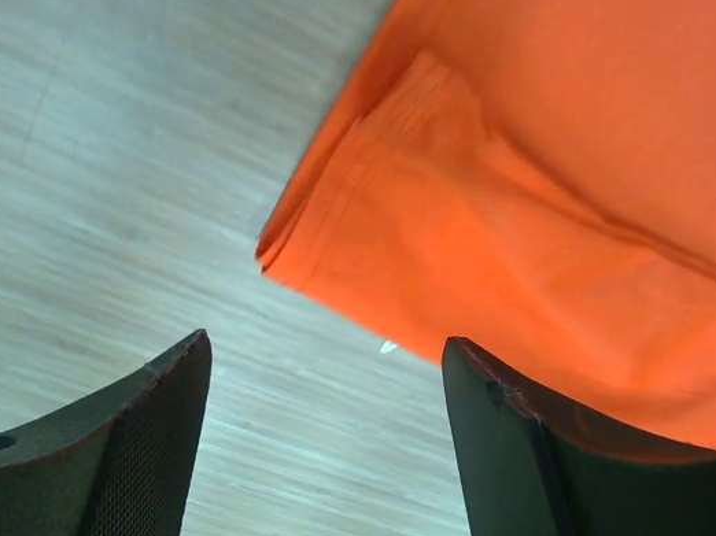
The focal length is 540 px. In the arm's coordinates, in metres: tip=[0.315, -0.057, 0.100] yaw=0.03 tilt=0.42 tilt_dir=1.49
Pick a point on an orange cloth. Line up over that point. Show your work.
Orange cloth: pixel (538, 177)
Going straight down, the gripper lands at: (322, 231)
Error right in the image ≈ 0.088 m
Error up in the image ≈ 0.022 m
Image right, in the arm's axes = (cos(yaw), sin(yaw)) = (cos(0.03), sin(0.03)) = (1.000, 0.030)
Image up, in the arm's axes = (-sin(yaw), cos(yaw)) = (-0.030, 1.000)
Move = error right × image right + error up × image up = 0.088 × (1.000, 0.030) + 0.022 × (-0.030, 1.000) = (0.087, 0.025) m
Target = tip + move = (0.315, -0.057) + (0.087, 0.025) = (0.402, -0.032) m
Distance to move = √(0.087² + 0.025²) = 0.091 m
Lined up already (within 0.02 m)? 0.091 ≥ 0.02, so no
